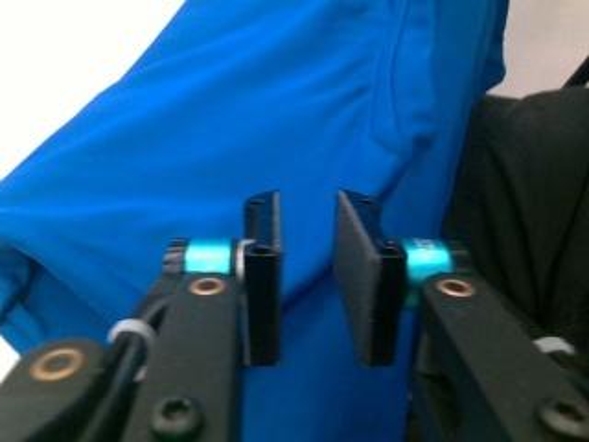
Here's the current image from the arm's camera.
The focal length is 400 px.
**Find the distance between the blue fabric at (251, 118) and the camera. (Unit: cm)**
Depth: 17.4 centimetres.

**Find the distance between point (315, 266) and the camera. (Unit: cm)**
Depth: 14.1 centimetres.

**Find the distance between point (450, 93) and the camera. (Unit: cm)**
Depth: 18.1 centimetres.

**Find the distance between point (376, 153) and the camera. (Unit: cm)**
Depth: 16.5 centimetres.

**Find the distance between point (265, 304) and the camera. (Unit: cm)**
Depth: 8.1 centimetres.

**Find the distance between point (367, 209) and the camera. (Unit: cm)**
Depth: 9.8 centimetres.

